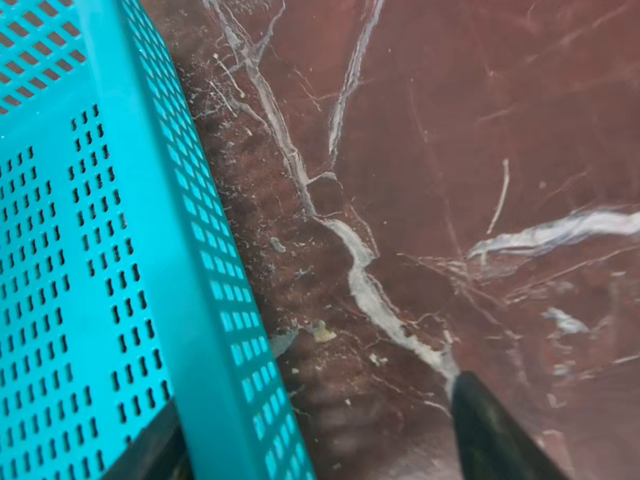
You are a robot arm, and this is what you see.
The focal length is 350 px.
**Question:** Lateral shift needed to align the end effector with the teal basket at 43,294?
**Answer:** 0.172 m to the left

**Question:** Along the gripper's pointing direction, would the teal basket lie beyond a 0.2 m advance? Yes or no?
**Answer:** no

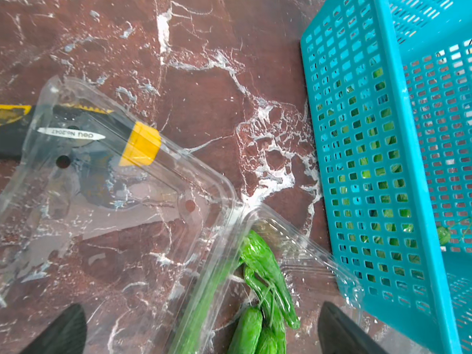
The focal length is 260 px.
**Question:** Lateral shift needed to align the end effector with the container at 113,228?
**Answer:** 0.061 m to the left

**Question:** Along the gripper's pointing direction, would the teal basket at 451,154 lie beyond a 0.1 m advance? Yes or no?
**Answer:** yes

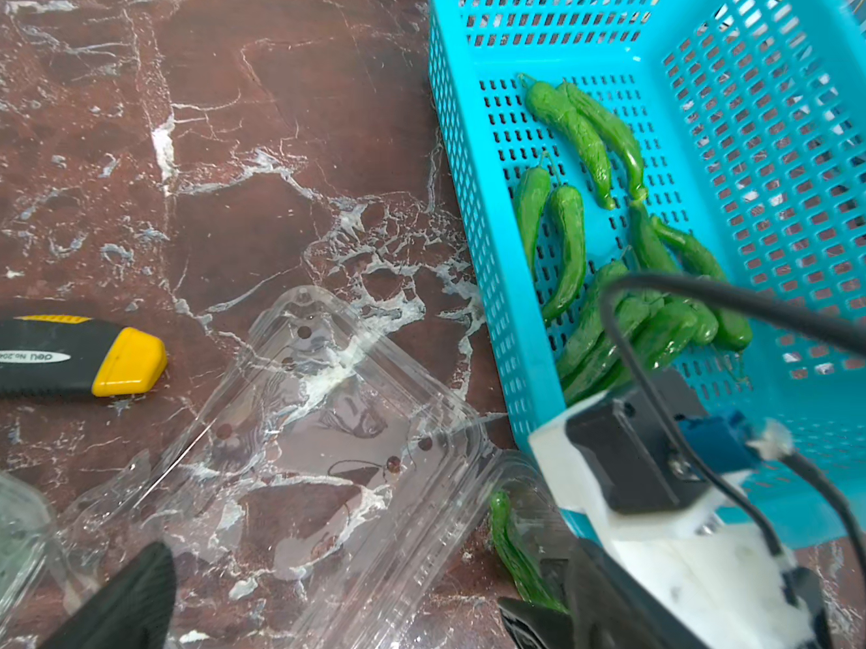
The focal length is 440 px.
**Question:** Lateral shift needed to align the end effector with the yellow-black utility knife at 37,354?
**Answer:** 0.151 m to the left

**Question:** Along the gripper's pointing direction, would the yellow-black utility knife lie beyond a 0.2 m advance? Yes or no?
**Answer:** no

